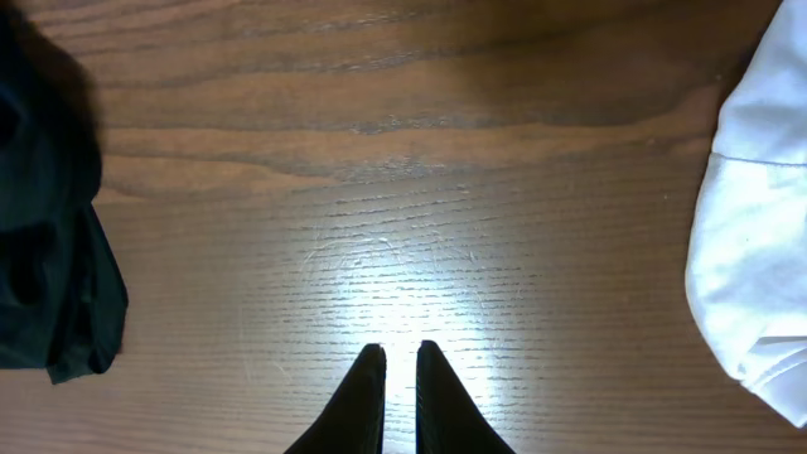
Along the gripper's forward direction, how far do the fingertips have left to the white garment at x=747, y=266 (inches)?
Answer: 2.4 inches.
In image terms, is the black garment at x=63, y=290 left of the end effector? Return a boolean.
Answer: True
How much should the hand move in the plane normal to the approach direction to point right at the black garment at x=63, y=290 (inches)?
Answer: 7.2 inches to the left and 2.1 inches down.
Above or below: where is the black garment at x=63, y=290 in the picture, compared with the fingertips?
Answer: Above.
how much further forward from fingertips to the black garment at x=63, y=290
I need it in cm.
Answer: 11.3 centimeters.
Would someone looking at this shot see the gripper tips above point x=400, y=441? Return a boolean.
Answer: True.
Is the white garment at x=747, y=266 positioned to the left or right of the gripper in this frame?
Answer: Right.
